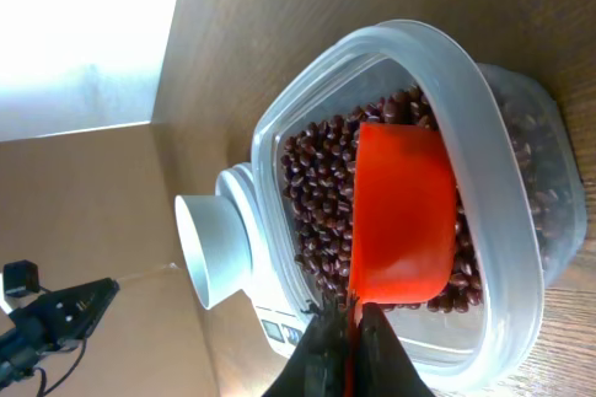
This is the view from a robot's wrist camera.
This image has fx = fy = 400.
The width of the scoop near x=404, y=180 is 1.1 in.
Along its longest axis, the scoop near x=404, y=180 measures 2.0 in.
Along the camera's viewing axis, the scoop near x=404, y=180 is 4.3 in out.
